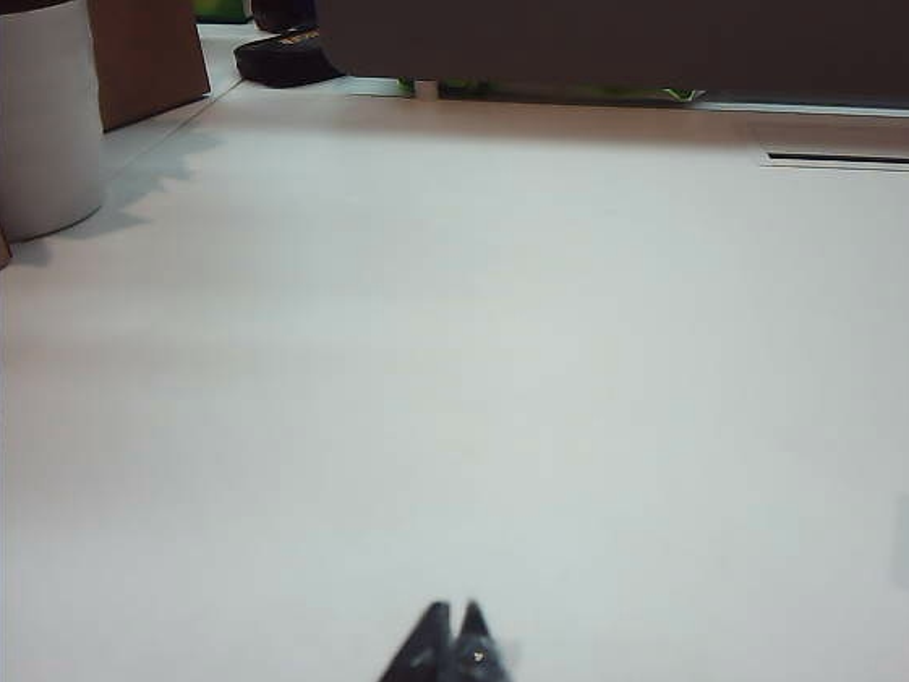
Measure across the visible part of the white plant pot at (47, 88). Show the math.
True size ≈ 13.8 cm
Edge pixels: (44, 8), (50, 231)
Size in the image = √((50 - 44)² + (231 - 8)²) = 223 px
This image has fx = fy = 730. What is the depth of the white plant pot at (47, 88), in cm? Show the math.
Distance = focal length · true size / size in the image = 730 · 13.8 / 223 = 45.2 cm
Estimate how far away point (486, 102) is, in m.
0.748
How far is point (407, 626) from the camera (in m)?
0.249
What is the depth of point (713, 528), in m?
0.288
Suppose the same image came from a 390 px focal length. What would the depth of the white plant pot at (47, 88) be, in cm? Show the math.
Distance = focal length · true size / size in the image = 390 · 13.8 / 223 = 24.1 cm
